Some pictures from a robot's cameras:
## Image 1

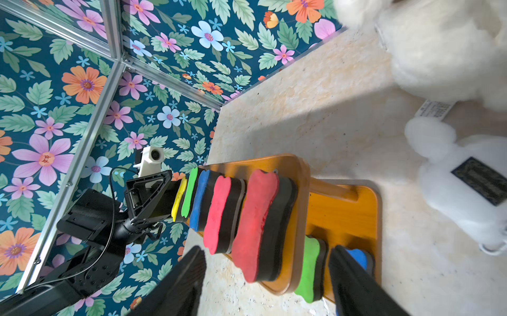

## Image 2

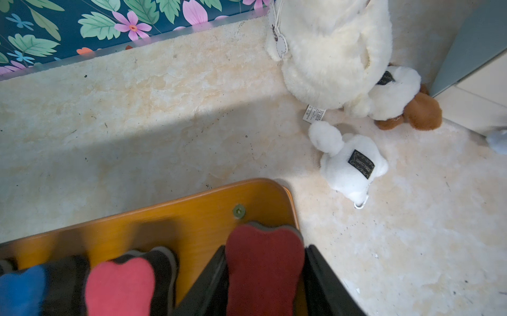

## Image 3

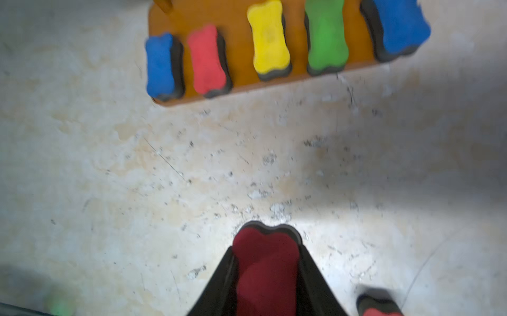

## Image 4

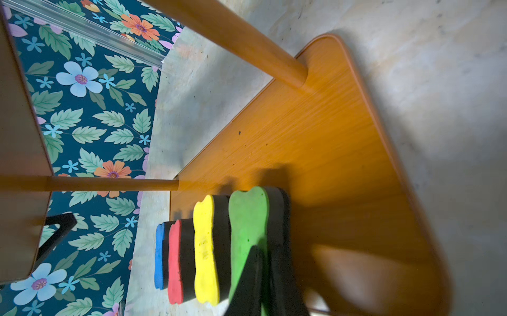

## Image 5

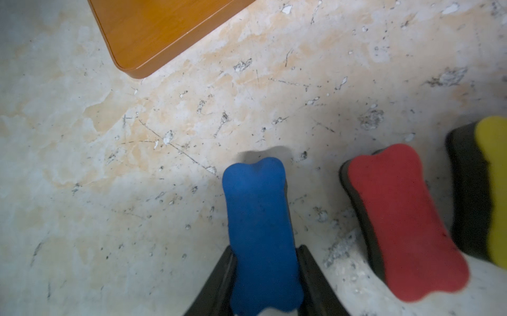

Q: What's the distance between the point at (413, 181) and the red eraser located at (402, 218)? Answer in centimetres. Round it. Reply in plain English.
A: It's about 2 cm.
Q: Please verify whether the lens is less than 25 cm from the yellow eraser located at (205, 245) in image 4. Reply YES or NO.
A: YES
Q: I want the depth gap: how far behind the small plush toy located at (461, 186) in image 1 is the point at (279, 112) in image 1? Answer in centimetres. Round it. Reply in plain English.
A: 29 cm more distance.
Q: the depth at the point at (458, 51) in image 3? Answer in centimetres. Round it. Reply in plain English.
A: I'd estimate 17 cm.
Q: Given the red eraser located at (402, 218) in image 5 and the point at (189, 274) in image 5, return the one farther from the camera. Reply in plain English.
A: The point at (189, 274) in image 5 is the more distant one.
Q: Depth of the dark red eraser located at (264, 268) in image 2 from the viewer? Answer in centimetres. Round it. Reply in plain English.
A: Approximately 8 cm.
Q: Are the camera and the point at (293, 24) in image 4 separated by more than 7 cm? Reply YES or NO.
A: YES
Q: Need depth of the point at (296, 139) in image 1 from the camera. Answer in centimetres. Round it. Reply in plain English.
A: Close to 36 cm.
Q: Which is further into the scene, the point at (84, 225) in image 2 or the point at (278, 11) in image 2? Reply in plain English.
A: The point at (278, 11) in image 2, I'd say.
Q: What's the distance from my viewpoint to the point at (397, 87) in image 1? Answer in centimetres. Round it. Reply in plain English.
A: Approximately 23 cm.
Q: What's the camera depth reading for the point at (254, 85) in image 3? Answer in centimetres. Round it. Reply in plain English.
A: The point at (254, 85) in image 3 sits about 20 cm away.
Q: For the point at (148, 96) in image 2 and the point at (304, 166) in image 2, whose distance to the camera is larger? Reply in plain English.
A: I think the point at (148, 96) in image 2.
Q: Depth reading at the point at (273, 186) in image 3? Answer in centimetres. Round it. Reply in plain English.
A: Roughly 20 cm.
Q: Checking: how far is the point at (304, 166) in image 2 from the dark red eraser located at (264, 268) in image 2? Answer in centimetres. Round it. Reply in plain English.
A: About 18 cm.
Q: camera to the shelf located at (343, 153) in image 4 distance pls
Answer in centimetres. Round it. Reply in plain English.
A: 9 cm.
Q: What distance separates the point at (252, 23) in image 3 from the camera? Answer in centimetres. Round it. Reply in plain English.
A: The depth is 19 cm.
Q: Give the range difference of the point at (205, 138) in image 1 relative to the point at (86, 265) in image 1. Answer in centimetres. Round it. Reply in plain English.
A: The point at (205, 138) in image 1 is 56 cm farther back.
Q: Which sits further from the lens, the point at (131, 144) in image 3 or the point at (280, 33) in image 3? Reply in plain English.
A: My answer is the point at (131, 144) in image 3.
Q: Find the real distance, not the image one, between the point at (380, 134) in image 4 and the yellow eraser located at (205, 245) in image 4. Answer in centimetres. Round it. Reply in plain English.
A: Around 13 cm.
